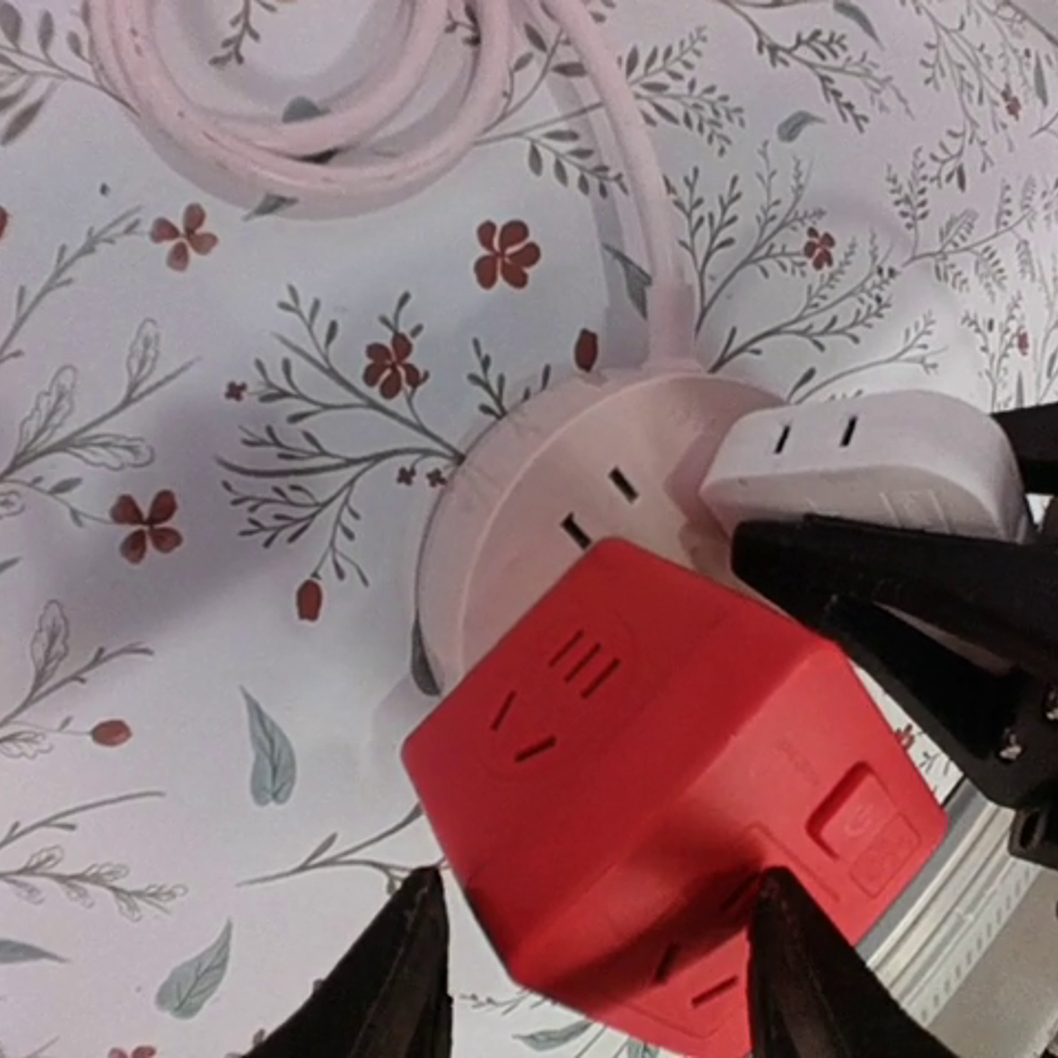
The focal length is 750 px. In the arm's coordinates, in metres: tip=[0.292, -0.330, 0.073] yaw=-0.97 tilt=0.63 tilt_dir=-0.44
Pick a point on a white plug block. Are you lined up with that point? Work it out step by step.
White plug block: at (900, 461)
Where the gripper would land if lowered vertically: (599, 907)
Error right in the image ≈ 0.048 m
Error up in the image ≈ 0.059 m
Image right, in the arm's axes = (cos(yaw), sin(yaw)) = (cos(-0.97), sin(-0.97)) = (0.565, -0.825)
Image up, in the arm's axes = (-sin(yaw), cos(yaw)) = (0.825, 0.565)
Move = error right × image right + error up × image up = 0.048 × (0.565, -0.825) + 0.059 × (0.825, 0.565) = (0.076, -0.006) m
New position = tip + move = (0.292, -0.330) + (0.076, -0.006) = (0.368, -0.336) m
Distance to move = √(0.076² + (-0.006)²) = 0.076 m
Lined up (within 0.02 m)? 0.076 ≥ 0.02, so no
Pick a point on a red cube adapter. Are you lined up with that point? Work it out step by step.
Red cube adapter: at (655, 743)
Where the gripper would land if lowered vertically: (599, 907)
Error right in the image ≈ 0.007 m
Error up in the image ≈ 0.024 m
Image right, in the arm's axes = (cos(yaw), sin(yaw)) = (cos(-0.97), sin(-0.97)) = (0.565, -0.825)
Image up, in the arm's axes = (-sin(yaw), cos(yaw)) = (0.825, 0.565)
Move = error right × image right + error up × image up = 0.007 × (0.565, -0.825) + 0.024 × (0.825, 0.565) = (0.024, 0.008) m
New position = tip + move = (0.292, -0.330) + (0.024, 0.008) = (0.316, -0.322) m
Distance to move = √(0.024² + 0.008²) = 0.025 m
Lined up (within 0.02 m)? 0.025 ≥ 0.02, so no
